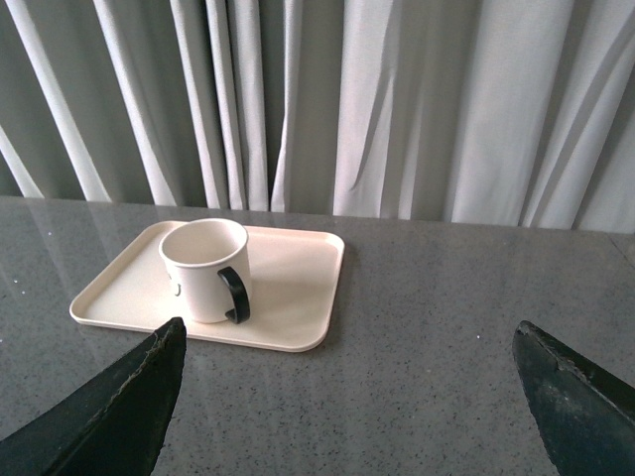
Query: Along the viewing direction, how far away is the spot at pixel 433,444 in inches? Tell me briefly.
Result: It's about 12.6 inches away.
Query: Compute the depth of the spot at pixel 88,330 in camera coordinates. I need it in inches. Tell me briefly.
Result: Around 17.3 inches.
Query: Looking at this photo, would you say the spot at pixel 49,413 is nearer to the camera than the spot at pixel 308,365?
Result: yes
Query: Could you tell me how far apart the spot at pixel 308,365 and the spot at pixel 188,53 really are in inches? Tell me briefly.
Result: About 17.3 inches apart.
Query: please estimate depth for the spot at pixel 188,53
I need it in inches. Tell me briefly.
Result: Maybe 21.0 inches.
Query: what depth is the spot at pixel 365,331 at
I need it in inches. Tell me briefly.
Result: Maybe 17.0 inches.
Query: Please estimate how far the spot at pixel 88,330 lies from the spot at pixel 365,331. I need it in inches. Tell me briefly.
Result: I get 12.1 inches.
